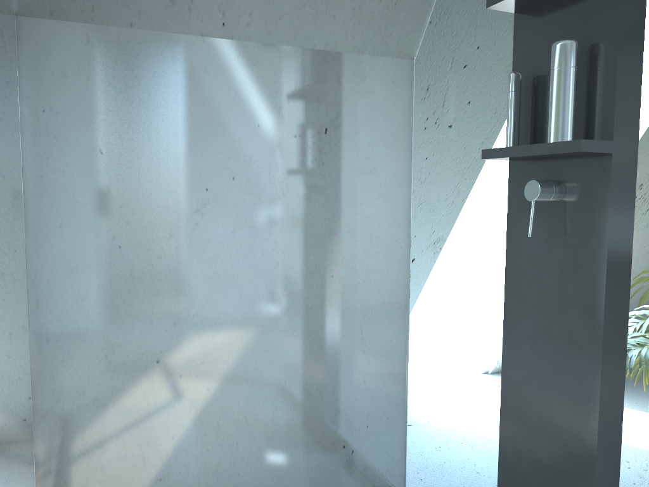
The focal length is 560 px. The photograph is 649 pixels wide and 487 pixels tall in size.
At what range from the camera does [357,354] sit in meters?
1.61

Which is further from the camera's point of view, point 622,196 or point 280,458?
point 280,458

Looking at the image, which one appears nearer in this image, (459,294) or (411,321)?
(459,294)

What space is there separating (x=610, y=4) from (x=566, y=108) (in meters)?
0.17

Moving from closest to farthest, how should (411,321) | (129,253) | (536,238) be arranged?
(536,238)
(129,253)
(411,321)

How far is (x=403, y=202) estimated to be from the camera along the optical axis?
5.35 feet

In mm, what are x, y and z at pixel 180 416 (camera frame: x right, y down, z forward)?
(-366, 440, 1433)

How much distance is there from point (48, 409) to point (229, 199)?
65cm

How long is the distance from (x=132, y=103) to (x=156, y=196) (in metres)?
0.23

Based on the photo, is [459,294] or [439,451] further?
[439,451]

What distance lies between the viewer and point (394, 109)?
1592mm

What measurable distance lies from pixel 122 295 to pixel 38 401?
0.99ft

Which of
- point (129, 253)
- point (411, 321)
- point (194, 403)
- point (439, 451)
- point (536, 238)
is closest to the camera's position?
point (536, 238)

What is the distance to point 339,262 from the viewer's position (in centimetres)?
157

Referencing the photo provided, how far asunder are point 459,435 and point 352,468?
0.36m

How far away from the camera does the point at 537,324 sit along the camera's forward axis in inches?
43.3

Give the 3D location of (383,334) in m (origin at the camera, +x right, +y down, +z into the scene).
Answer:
(0.17, 0.27, 1.64)

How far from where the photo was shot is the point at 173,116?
1.36 m

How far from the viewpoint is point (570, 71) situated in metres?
0.96

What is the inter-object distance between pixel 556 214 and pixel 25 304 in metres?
1.12

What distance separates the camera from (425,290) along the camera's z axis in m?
1.58

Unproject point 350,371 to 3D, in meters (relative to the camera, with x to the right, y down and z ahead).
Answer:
(0.08, 0.37, 1.61)

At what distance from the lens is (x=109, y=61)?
1297 mm
